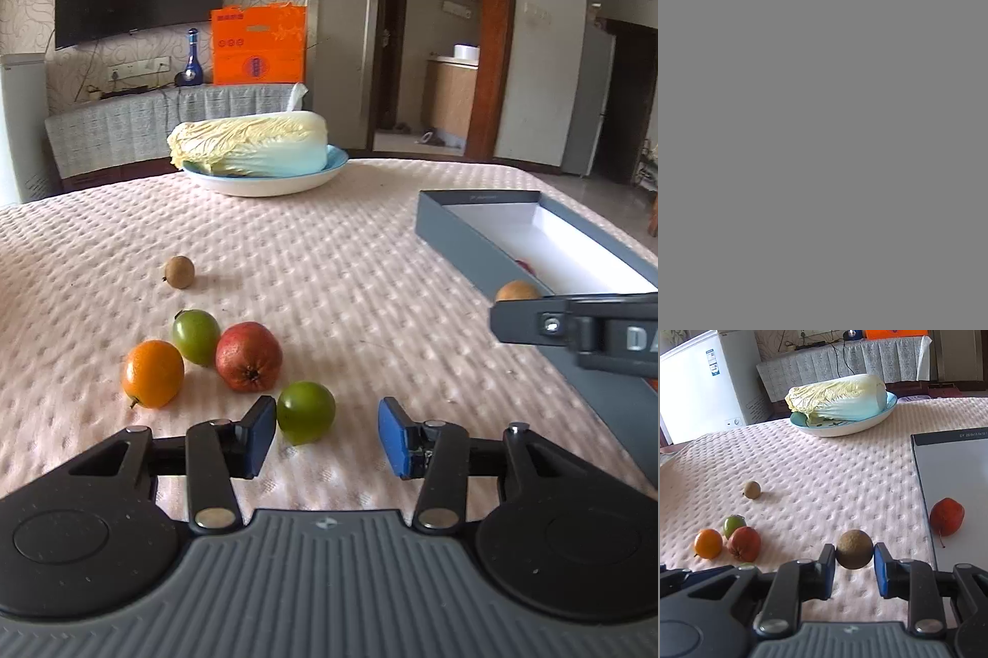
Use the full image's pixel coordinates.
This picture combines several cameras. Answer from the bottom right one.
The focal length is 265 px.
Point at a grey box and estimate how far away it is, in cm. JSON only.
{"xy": [969, 431], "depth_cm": 29.9}
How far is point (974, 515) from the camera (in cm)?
23.3
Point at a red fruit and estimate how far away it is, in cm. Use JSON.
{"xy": [947, 515], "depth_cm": 21.0}
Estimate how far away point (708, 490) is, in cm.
38.1
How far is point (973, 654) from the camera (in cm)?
4.3
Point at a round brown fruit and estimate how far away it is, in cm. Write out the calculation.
Pixel: (854, 549)
Edge pixels: (852, 570), (857, 529)
Size in pixels = √((857 - 852)² + (570 - 529)²) = 41 px
Real size ≈ 2.3 cm
Distance = focal length · real size / size in pixels = 265 · 2.3 / 41 = 14.9 cm
